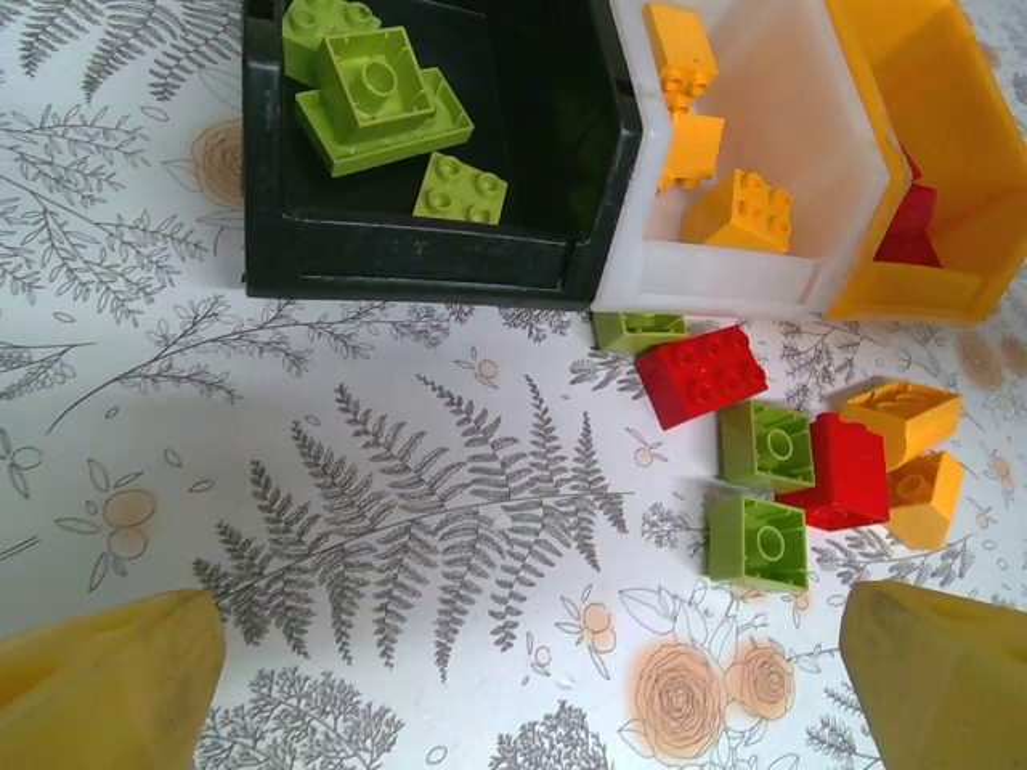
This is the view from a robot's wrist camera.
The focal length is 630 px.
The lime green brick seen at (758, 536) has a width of 3.7 cm.
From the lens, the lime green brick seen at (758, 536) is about 23.6 cm away.
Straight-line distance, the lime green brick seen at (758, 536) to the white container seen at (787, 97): 20.1 cm.
